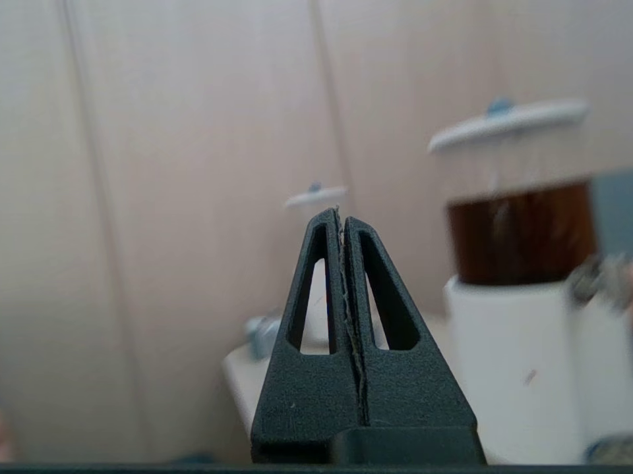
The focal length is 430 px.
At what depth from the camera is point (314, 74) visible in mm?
1519

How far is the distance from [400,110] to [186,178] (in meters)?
0.846

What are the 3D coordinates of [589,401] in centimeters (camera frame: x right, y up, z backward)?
(31.4, -19.0, -49.9)

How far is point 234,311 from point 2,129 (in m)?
0.867

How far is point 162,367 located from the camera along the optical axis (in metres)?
1.343

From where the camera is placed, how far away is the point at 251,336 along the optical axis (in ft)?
4.060

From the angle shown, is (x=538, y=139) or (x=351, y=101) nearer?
(x=538, y=139)

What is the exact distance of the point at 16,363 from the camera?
1187 millimetres

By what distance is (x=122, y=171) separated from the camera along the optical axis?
129.1 cm

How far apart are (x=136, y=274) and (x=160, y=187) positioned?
11.11 inches

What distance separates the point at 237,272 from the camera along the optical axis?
1.428 metres

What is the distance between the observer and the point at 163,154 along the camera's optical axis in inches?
52.56

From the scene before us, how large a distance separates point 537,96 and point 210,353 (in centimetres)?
154.7

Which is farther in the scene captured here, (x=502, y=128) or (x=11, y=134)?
(x=11, y=134)

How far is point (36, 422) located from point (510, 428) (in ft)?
4.270

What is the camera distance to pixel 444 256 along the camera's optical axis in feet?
5.659

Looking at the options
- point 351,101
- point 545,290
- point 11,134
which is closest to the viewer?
point 545,290

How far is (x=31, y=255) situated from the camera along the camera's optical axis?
119.9 centimetres

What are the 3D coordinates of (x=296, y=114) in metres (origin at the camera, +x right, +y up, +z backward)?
(-0.071, 0.425, -1.495)

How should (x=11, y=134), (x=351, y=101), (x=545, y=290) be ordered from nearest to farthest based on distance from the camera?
(x=545, y=290) < (x=11, y=134) < (x=351, y=101)

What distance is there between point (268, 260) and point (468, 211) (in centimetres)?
98.9

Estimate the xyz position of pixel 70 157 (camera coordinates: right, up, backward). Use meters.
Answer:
(-0.730, 0.235, -1.237)

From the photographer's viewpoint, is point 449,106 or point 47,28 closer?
point 47,28
